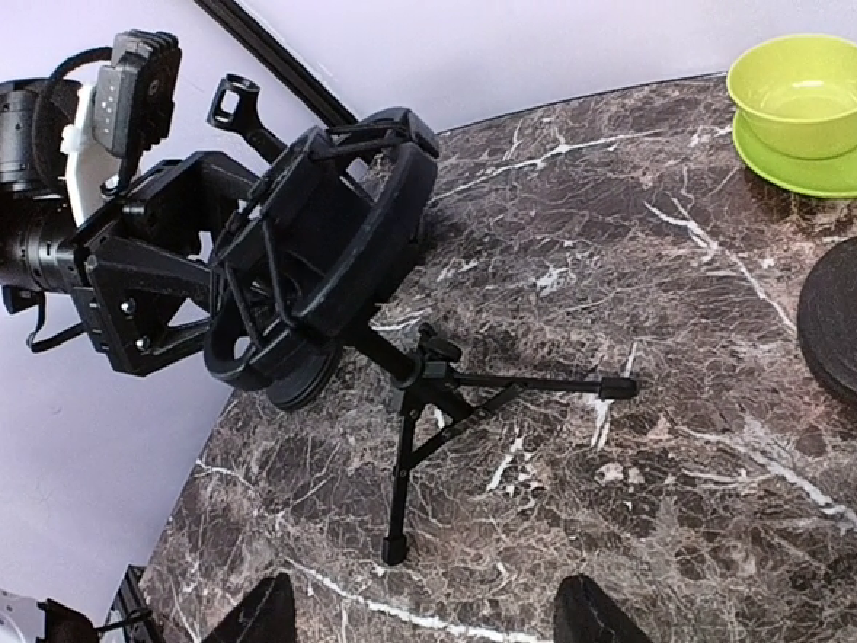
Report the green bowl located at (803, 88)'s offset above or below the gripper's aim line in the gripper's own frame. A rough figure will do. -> 15 cm up
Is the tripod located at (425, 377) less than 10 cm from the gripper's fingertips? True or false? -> false
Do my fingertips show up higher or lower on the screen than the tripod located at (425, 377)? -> lower
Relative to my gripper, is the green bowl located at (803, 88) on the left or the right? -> right
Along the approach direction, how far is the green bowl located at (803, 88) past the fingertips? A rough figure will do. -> 25 cm
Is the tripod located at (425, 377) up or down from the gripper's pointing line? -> down
